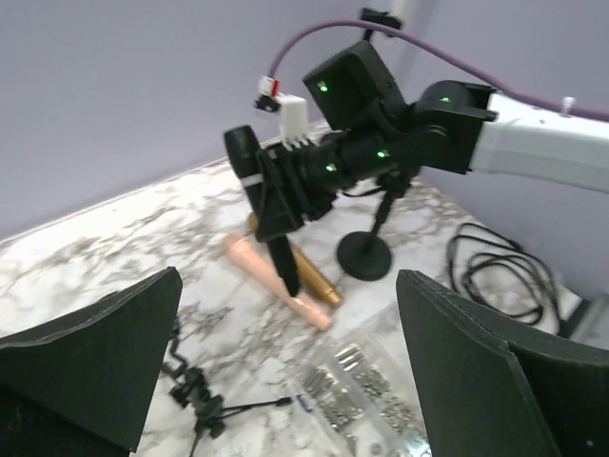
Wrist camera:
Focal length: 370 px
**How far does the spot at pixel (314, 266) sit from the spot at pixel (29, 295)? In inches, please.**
about 17.9 inches

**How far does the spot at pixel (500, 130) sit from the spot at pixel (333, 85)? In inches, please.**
about 5.9 inches

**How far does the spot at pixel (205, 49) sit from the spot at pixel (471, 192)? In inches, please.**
about 25.1 inches

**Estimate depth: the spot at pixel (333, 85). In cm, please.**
about 34.6 centimetres

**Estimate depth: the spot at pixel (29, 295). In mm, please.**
about 573 millimetres

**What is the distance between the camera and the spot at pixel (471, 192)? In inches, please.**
about 33.6 inches

